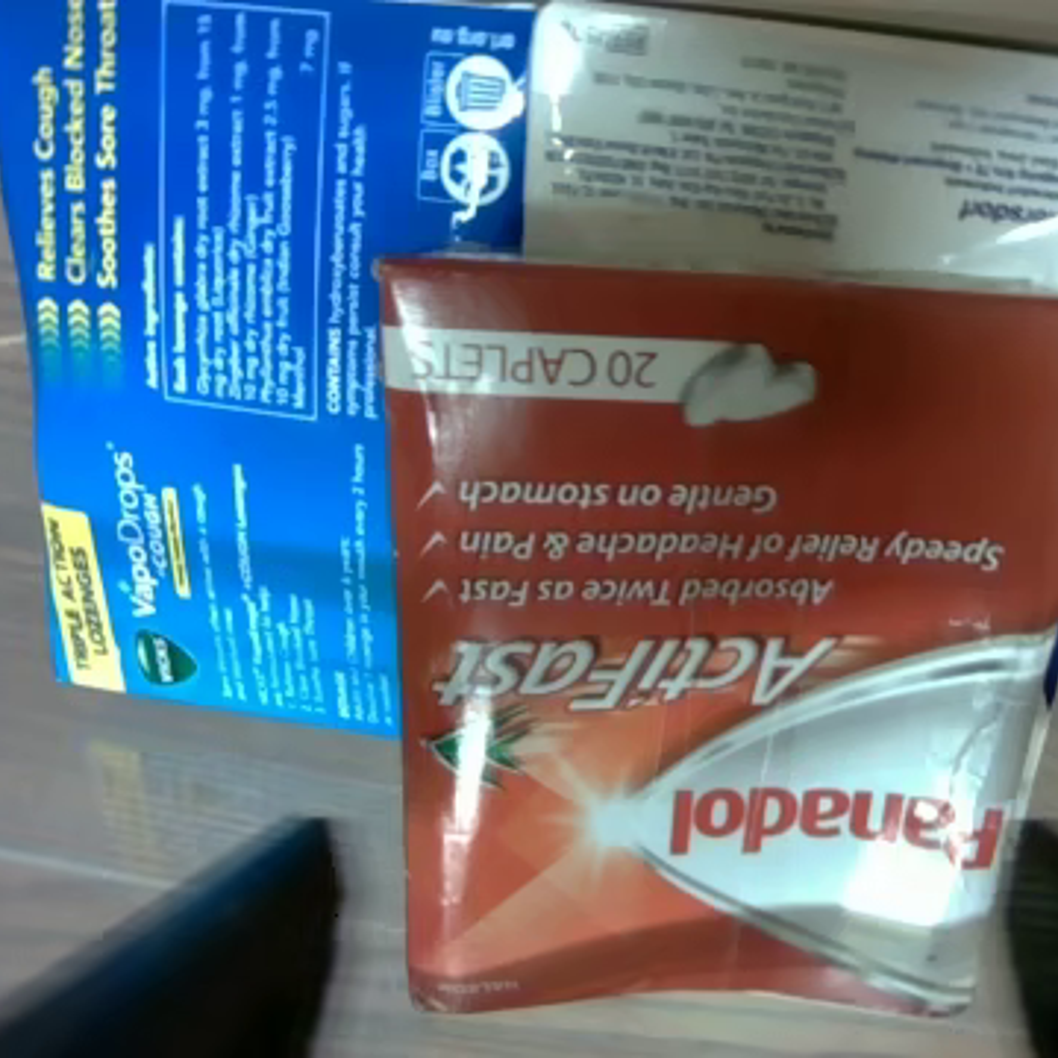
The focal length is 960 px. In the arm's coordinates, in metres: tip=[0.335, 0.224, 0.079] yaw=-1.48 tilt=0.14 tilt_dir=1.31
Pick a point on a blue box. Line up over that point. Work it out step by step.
Blue box: at (198, 351)
Spot straight below the gripper: (674, 787)
Gap right in the image ≈ -0.075 m
Gap up in the image ≈ 0.039 m
Image right, in the arm's axes = (cos(yaw), sin(yaw)) = (cos(-1.48), sin(-1.48)) = (0.091, -0.996)
Image up, in the arm's axes = (-sin(yaw), cos(yaw)) = (0.996, 0.091)
Move = gap right × image right + gap up × image up = -0.075 × (0.091, -0.996) + 0.039 × (0.996, 0.091) = (0.032, 0.078) m
New position = tip + move = (0.335, 0.224) + (0.032, 0.078) = (0.367, 0.302) m
Distance to move = √(0.032² + 0.078²) = 0.084 m
Lined up before the move (within 0.02 m)? 0.084 ≥ 0.02, so no
